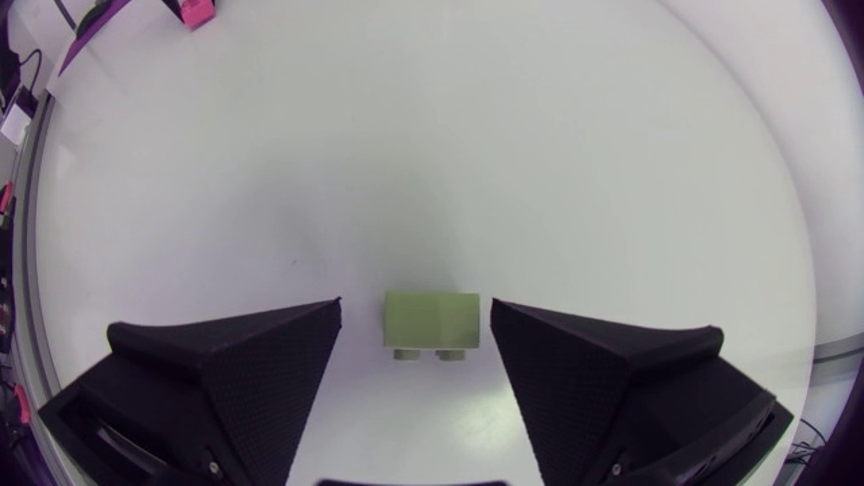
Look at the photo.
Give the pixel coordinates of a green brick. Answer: (432, 320)
